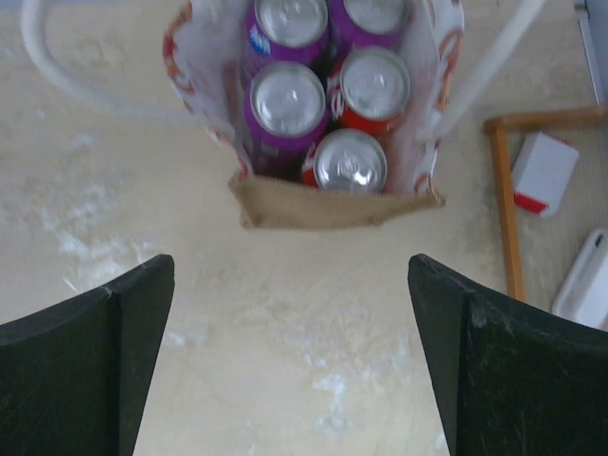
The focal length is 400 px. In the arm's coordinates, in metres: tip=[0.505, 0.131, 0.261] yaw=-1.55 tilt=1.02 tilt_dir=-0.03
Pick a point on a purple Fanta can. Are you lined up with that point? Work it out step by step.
Purple Fanta can: pixel (285, 19)
Spot straight below the gripper: (273, 266)
Offset right in the picture: about 0.006 m
Offset up in the picture: about 0.176 m
Picture right, in the arm's axes = (cos(yaw), sin(yaw)) = (cos(-1.55), sin(-1.55)) = (0.021, -1.000)
Picture up, in the arm's axes = (-sin(yaw), cos(yaw)) = (1.000, 0.021)
Move = offset right * picture right + offset up * picture up = 0.006 * (0.021, -1.000) + 0.176 * (1.000, 0.021) = (0.176, -0.002) m
Target = tip + move = (0.505, 0.131) + (0.176, -0.002) = (0.681, 0.129) m
Length of the move = sqrt(0.176^2 + (-0.002)^2) = 0.176 m
Lined up (within 0.02 m)? 0.176 >= 0.02, so no
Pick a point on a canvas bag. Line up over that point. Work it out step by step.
Canvas bag: pixel (201, 42)
Spot straight below the gripper: (273, 266)
Offset right in the picture: about -0.058 m
Offset up in the picture: about 0.169 m
Picture right, in the arm's axes = (cos(yaw), sin(yaw)) = (cos(-1.55), sin(-1.55)) = (0.021, -1.000)
Picture up, in the arm's axes = (-sin(yaw), cos(yaw)) = (1.000, 0.021)
Move = offset right * picture right + offset up * picture up = -0.058 * (0.021, -1.000) + 0.169 * (1.000, 0.021) = (0.168, 0.062) m
Target = tip + move = (0.505, 0.131) + (0.168, 0.062) = (0.673, 0.193) m
Length of the move = sqrt(0.168^2 + 0.062^2) = 0.179 m
Lined up to begin with (within 0.02 m)? 0.179 >= 0.02, so no
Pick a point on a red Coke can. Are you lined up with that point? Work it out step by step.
Red Coke can: pixel (369, 84)
Spot straight below the gripper: (273, 266)
Offset right in the picture: about 0.067 m
Offset up in the picture: about 0.132 m
Picture right, in the arm's axes = (cos(yaw), sin(yaw)) = (cos(-1.55), sin(-1.55)) = (0.021, -1.000)
Picture up, in the arm's axes = (-sin(yaw), cos(yaw)) = (1.000, 0.021)
Move = offset right * picture right + offset up * picture up = 0.067 * (0.021, -1.000) + 0.132 * (1.000, 0.021) = (0.133, -0.064) m
Target = tip + move = (0.505, 0.131) + (0.133, -0.064) = (0.638, 0.067) m
Length of the move = sqrt(0.133^2 + (-0.064)^2) = 0.148 m
Lined up (within 0.02 m)? 0.148 >= 0.02, so no
